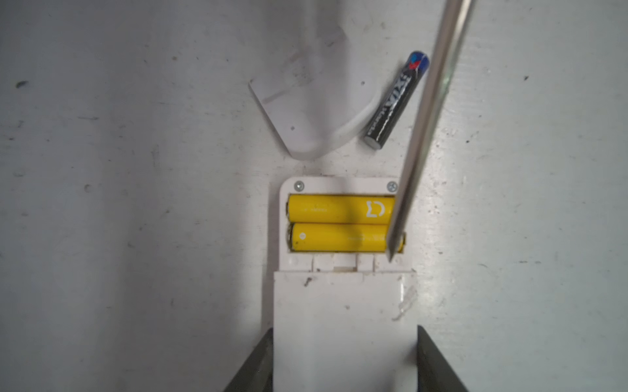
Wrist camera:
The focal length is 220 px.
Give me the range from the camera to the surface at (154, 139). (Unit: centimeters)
About 10 cm

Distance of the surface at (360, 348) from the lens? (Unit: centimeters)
About 8 cm

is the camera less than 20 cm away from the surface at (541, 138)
Yes

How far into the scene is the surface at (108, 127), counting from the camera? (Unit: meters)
About 0.10 m

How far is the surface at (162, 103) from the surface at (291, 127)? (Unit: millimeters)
About 62 mm

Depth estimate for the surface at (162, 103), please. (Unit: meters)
About 0.10 m

